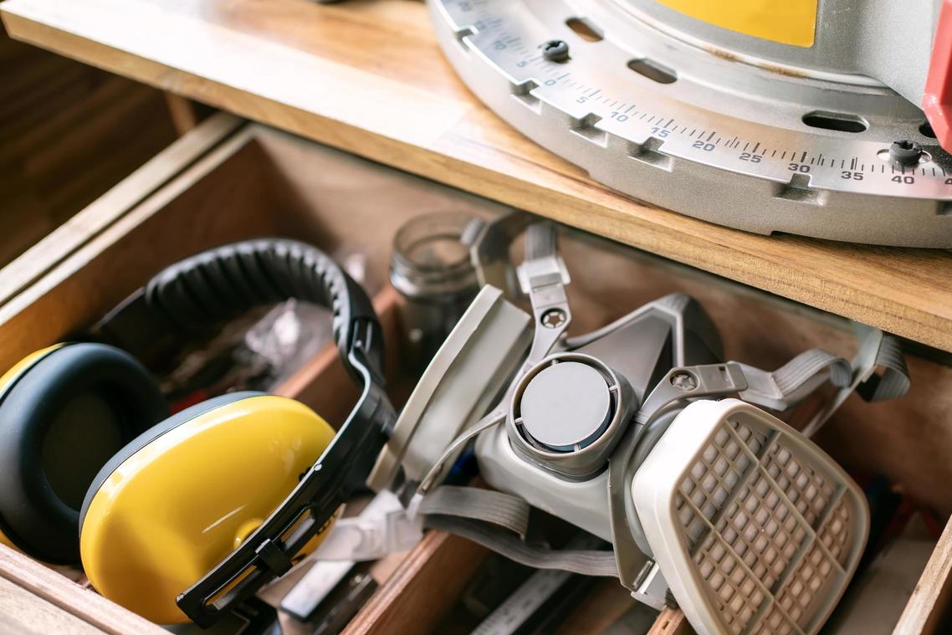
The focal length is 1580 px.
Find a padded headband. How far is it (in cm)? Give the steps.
Position in the image: (358, 350)
Opposite edges: (251, 243), (288, 567)
Apparent size = sqrt((288 - 251)^2 + (567 - 243)^2) = 326 px
Actual size ≈ 12.9 cm
Depth = focal length * actual size / apparent size = 1580 * 12.9 / 326 = 62.5 cm
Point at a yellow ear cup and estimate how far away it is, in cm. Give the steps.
Position in the image: (194, 497)
Opposite edges: (91, 583), (305, 406)
Apparent size = sqrt((305 - 91)^2 + (583 - 406)^2) = 278 px
Actual size ≈ 9.9 cm
Depth = focal length * actual size / apparent size = 1580 * 9.9 / 278 = 56.3 cm
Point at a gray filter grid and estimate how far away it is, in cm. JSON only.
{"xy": [765, 537], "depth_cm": 56.1}
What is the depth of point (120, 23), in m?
0.68
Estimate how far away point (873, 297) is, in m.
0.55
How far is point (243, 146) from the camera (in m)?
0.72
